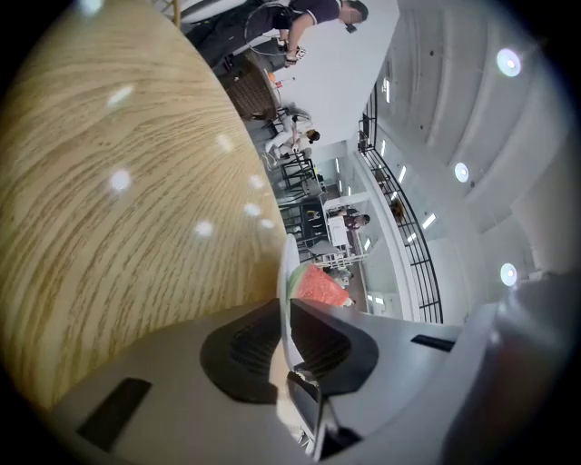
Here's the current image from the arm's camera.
The camera is separated from the spot at pixel x=378, y=148 by 15.0 ft.
The spot at pixel x=183, y=197 is at a depth of 0.2 ft.
Between the spot at pixel x=342, y=151 and the spot at pixel x=320, y=209, the distance is 13.3 ft.
The real-world distance between the spot at pixel x=378, y=148 and the spot at pixel x=392, y=131 is approximately 3.2 ft.
A straight line from the spot at pixel x=183, y=197 to the spot at pixel x=266, y=154 would be 8.5 ft long.
The distance from the camera to the spot at pixel x=342, y=151 is 14.7 ft.
With the spot at pixel x=266, y=154 set to zero depth, the spot at pixel x=392, y=131 sits at 4.6 ft.
Comparing the spot at pixel x=239, y=296 and the spot at pixel x=320, y=209, the more distant object is the spot at pixel x=320, y=209.
